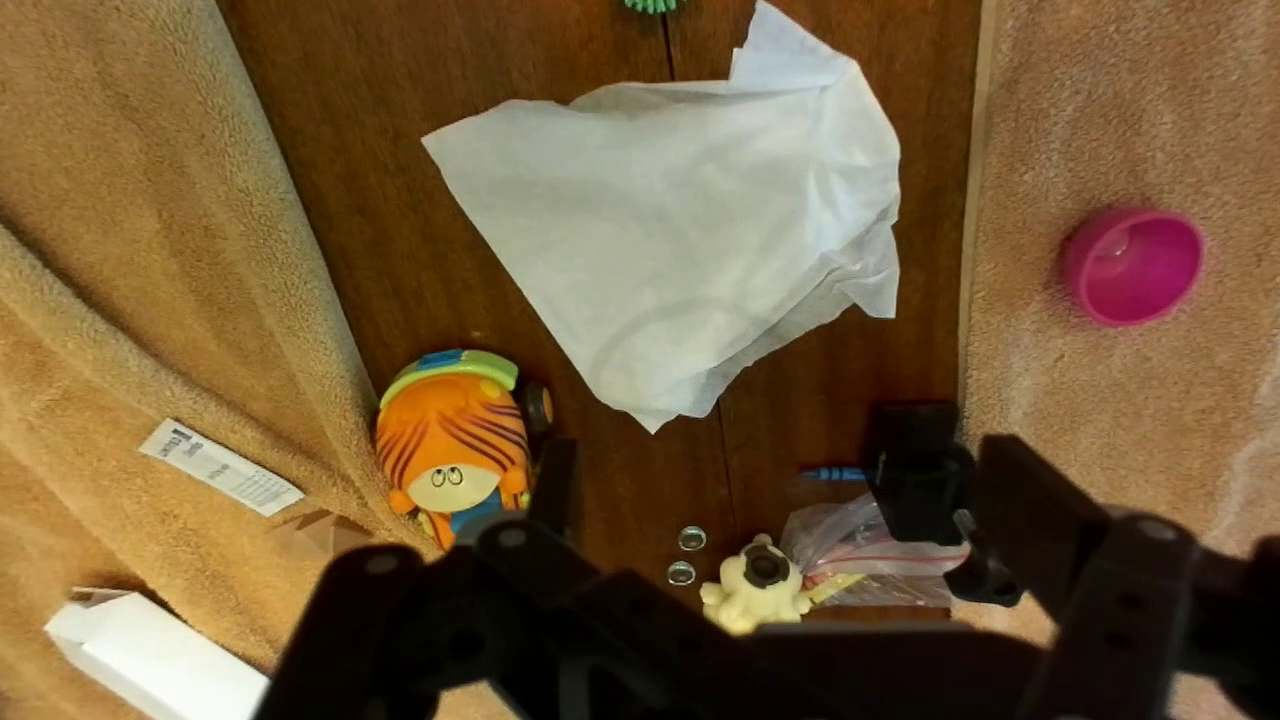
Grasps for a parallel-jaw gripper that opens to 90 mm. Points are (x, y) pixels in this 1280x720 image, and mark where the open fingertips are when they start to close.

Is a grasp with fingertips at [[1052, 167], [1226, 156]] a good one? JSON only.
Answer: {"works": false, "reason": "misses"}

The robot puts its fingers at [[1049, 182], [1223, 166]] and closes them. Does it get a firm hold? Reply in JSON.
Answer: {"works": false, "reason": "slips"}

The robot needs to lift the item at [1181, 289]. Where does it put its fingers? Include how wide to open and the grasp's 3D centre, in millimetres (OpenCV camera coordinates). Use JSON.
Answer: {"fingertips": [[1059, 319], [1175, 185]], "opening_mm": 82, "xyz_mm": [242, -57, 379]}

